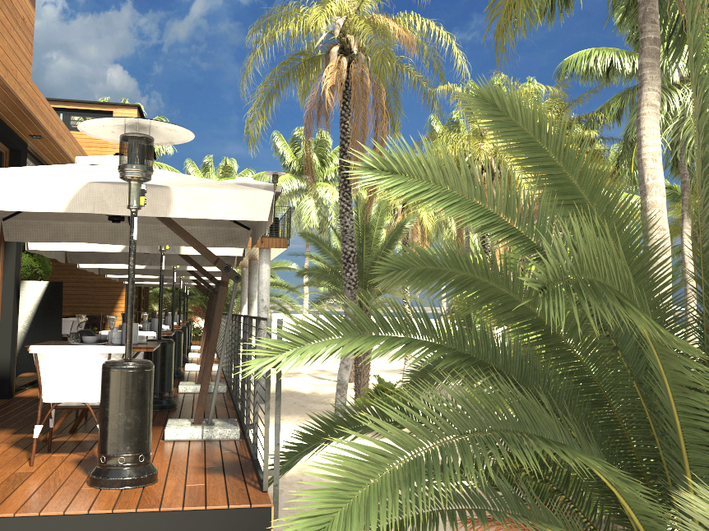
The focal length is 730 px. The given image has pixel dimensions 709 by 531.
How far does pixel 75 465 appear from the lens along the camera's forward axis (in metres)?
4.81

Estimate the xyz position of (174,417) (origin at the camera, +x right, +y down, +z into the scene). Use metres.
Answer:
(-1.73, 1.46, 7.05)

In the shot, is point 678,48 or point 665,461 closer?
point 665,461

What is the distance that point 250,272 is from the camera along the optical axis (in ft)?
92.2

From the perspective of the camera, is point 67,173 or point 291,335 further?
point 67,173

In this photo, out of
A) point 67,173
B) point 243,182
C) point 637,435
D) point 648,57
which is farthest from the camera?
point 243,182

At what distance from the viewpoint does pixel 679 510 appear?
156 inches

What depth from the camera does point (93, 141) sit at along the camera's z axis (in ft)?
70.1

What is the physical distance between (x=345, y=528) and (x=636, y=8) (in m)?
13.4

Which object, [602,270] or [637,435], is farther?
[637,435]

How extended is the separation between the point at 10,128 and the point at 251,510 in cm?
581

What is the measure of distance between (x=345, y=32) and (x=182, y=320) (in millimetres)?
9031

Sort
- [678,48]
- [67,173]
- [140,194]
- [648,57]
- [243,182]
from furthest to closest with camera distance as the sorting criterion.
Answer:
[243,182], [678,48], [648,57], [67,173], [140,194]

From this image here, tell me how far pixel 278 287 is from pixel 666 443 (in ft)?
110

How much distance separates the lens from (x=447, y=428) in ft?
9.81

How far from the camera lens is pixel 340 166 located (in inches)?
776

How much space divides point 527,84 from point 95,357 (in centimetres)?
3720

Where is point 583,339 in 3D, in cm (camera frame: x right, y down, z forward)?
(144, 47, 459)

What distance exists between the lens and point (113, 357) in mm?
4988

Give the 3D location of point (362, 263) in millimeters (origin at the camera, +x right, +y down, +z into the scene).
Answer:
(220, -61, 20608)

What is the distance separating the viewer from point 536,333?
15.3ft

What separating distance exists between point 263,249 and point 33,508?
63.1 feet

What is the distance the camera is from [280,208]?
51.5m
